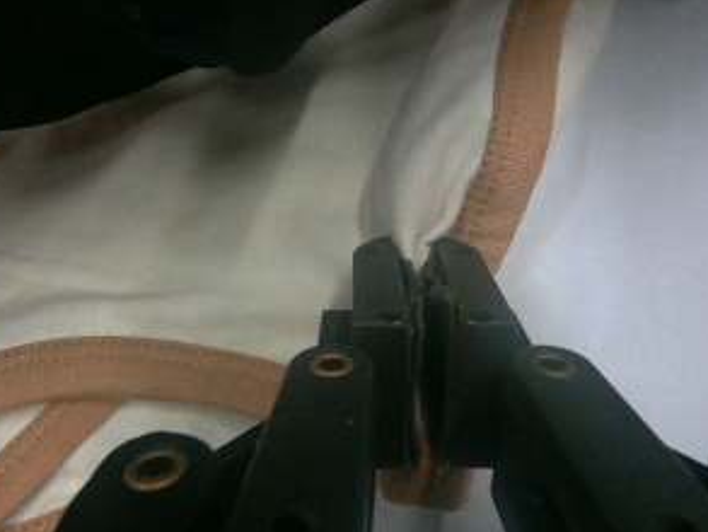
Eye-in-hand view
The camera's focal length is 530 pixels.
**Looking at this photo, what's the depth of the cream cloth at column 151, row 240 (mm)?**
125 millimeters

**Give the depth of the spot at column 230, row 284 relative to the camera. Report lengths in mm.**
114 millimeters

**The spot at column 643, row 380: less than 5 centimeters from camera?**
No

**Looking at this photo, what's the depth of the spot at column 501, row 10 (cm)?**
12.2 centimeters

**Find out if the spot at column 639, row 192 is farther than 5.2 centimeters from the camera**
Yes

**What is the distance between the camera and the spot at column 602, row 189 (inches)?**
4.5 inches

